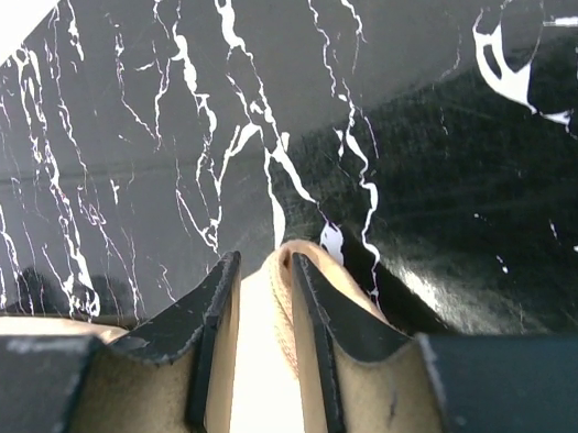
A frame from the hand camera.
Input: Which of the point at <213, 342> and the point at <425, 301> is at the greater distance from the camera?
Output: the point at <425, 301>
Input: Depth estimate for the point at <308, 287>, please. [mm]
Output: about 111 millimeters
Input: How far into the scene is the point at <558, 174>, counting from the camera, in mm?
Output: about 127 millimeters
Input: What distance is the point at <248, 29> from the camera at, in mm?
Output: about 183 millimeters
Input: I'm wondering how far the point at <308, 287> is from the point at <425, 301>. [mm]
Output: about 65 millimeters
Input: Quick one: how much further out is the point at <188, 117> than the point at <440, 80>, in mm?
Output: about 74 millimeters
Input: Checking: how far is the point at <248, 29> from the point at <188, 117>, in mm?
Output: about 55 millimeters
Input: Report the point-to-point distance between the point at <213, 342> and the point at <558, 174>. [mm]
Output: about 108 millimeters
